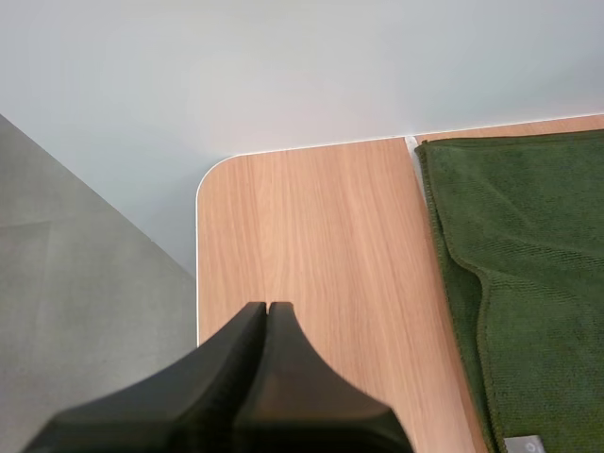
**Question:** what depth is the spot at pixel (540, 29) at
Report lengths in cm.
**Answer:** Approximately 26.8 cm.

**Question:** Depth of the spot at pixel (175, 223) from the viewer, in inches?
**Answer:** About 19.3 in from the camera.

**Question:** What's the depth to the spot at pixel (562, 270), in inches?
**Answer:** Somewhere near 12.2 in.

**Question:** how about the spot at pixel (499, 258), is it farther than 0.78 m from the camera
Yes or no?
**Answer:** no

